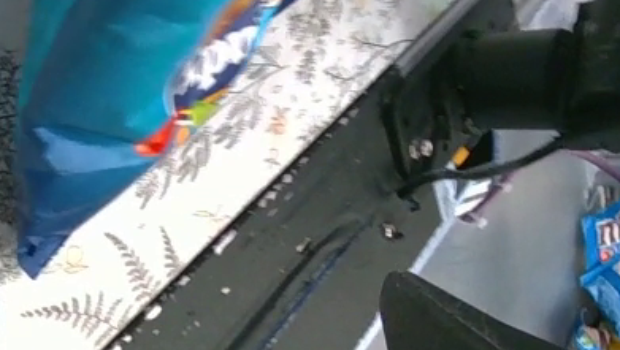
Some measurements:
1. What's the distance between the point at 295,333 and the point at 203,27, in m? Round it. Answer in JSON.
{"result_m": 0.23}
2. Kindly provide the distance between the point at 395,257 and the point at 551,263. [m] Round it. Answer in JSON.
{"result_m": 0.31}
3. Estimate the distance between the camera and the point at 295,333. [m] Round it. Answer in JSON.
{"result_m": 0.34}
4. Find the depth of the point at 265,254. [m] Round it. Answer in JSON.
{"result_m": 0.32}
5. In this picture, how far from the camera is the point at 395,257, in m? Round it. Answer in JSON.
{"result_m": 0.42}
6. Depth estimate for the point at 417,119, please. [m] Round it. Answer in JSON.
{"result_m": 0.42}
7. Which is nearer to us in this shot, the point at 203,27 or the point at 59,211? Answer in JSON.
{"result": "point at 203,27"}
